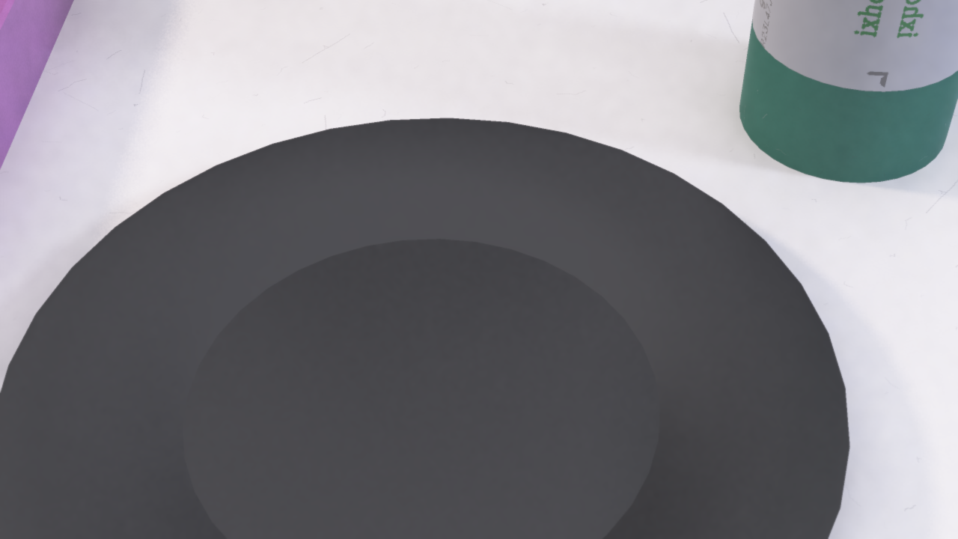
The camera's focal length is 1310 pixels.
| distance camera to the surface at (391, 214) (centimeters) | 44.4 |
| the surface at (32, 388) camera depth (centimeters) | 38.3 |
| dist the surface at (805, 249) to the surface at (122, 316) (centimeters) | 22.4 |
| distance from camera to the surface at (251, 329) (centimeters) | 41.2 |
